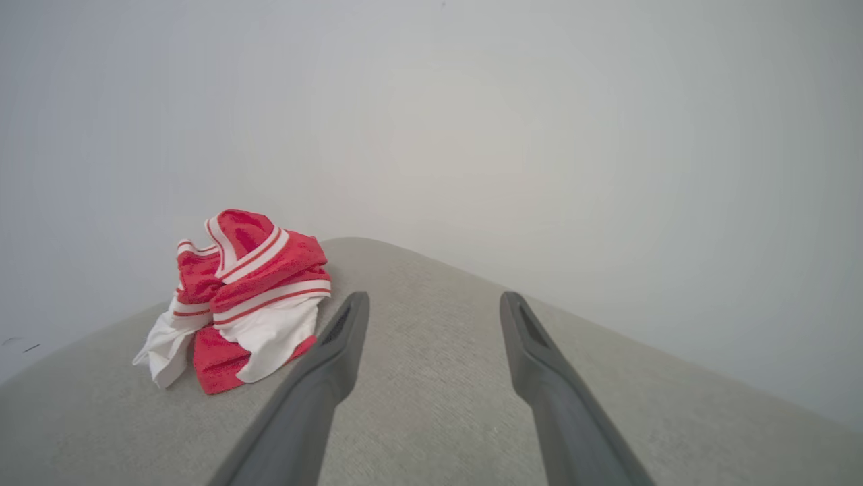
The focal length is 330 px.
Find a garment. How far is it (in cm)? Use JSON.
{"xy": [243, 297], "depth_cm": 29.9}
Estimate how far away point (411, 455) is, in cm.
22.7
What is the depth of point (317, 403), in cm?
7.7
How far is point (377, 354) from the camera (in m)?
0.311
